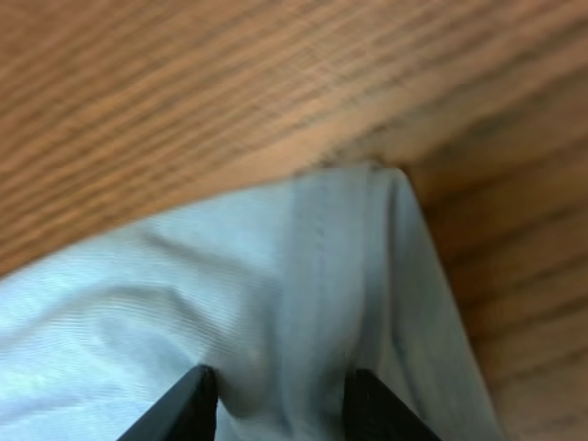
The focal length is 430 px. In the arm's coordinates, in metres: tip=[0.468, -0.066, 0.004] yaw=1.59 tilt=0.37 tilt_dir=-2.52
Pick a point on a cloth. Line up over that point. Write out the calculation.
Cloth: at (274, 284)
Spot straight below the gripper: (282, 379)
Error right in the picture ≈ -0.003 m
Error up in the picture ≈ 0.022 m
Picture right, in the arm's axes = (cos(yaw), sin(yaw)) = (cos(1.59), sin(1.59)) = (-0.019, 1.000)
Picture up, in the arm's axes = (-sin(yaw), cos(yaw)) = (-1.000, -0.019)
Move = error right × picture right + error up × picture up = -0.003 × (-0.019, 1.000) + 0.022 × (-1.000, -0.019) = (-0.022, -0.003) m
New position = tip + move = (0.468, -0.066) + (-0.022, -0.003) = (0.446, -0.069) m
Distance to move = √((-0.022)² + (-0.003)²) = 0.022 m
Lined up already (within 0.02 m)? 0.022 ≥ 0.02, so no
